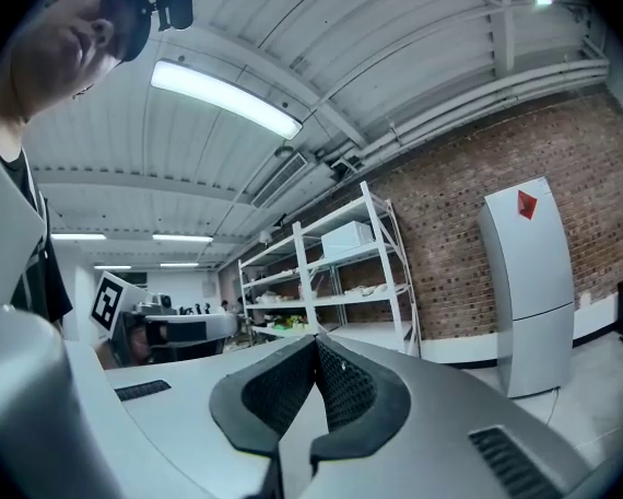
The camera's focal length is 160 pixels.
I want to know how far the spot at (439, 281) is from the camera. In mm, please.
Depth: 1403 mm.
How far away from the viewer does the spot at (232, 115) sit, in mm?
1279 mm from the camera.
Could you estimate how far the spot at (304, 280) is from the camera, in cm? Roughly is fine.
The depth is 186 cm.
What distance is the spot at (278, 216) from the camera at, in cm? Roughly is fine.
About 345 cm.
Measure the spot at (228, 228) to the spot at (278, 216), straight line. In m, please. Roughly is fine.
About 1.30 m.
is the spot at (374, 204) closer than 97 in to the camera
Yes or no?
yes
